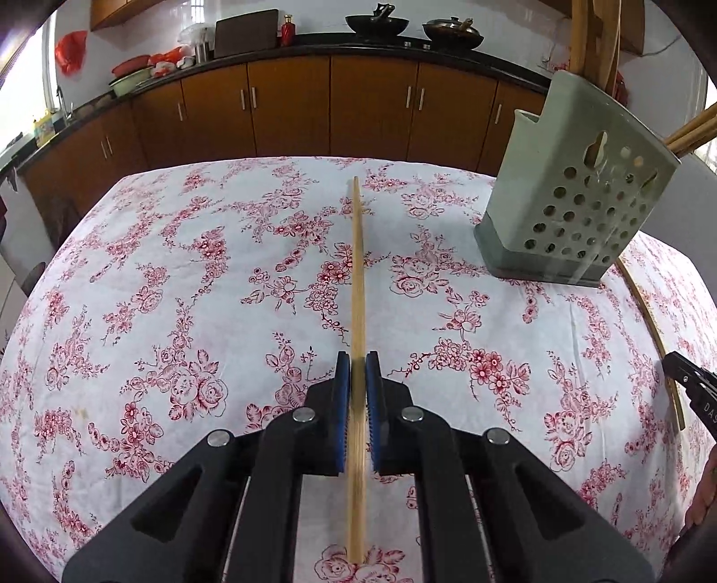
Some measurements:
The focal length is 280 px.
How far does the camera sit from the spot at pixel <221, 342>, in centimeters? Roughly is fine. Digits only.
13

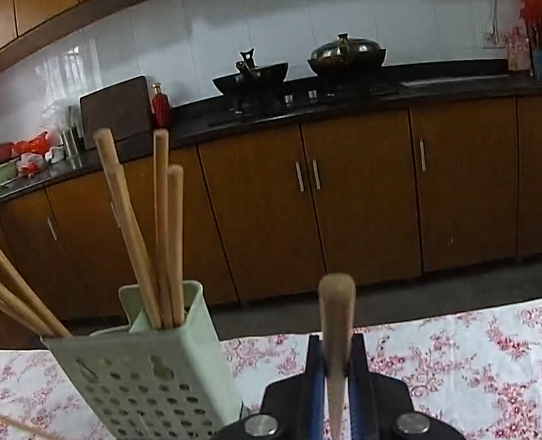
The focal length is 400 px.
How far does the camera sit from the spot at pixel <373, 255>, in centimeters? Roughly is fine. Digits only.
146

